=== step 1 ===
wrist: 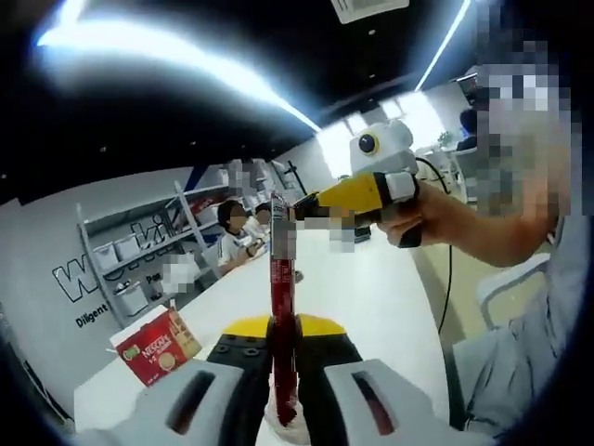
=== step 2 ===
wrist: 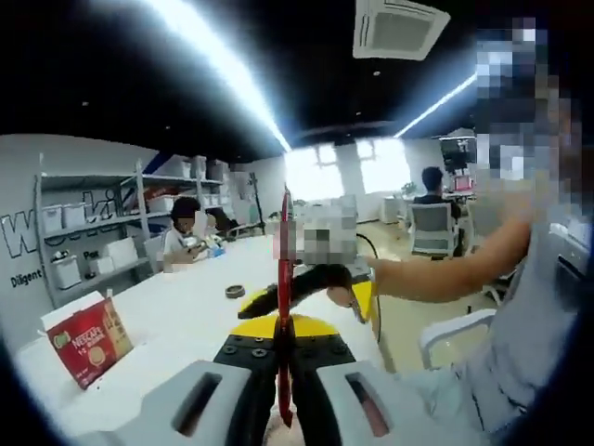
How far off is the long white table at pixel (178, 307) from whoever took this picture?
0.62 metres
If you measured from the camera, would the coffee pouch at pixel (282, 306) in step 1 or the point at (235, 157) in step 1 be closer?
the coffee pouch at pixel (282, 306) in step 1
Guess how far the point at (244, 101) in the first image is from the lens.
2.59 metres
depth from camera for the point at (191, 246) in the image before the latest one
2.90 metres
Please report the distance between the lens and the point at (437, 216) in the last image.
1.52 metres
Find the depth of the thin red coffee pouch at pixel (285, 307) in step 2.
0.11 metres
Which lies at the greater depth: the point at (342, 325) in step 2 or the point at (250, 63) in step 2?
the point at (250, 63) in step 2
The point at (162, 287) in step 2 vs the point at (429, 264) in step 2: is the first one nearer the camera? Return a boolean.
false
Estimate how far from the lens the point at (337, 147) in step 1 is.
4.86 metres
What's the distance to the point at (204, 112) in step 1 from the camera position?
2.32 metres
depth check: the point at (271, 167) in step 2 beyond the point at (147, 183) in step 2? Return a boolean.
true
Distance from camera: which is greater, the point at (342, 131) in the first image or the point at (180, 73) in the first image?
the point at (342, 131) in the first image
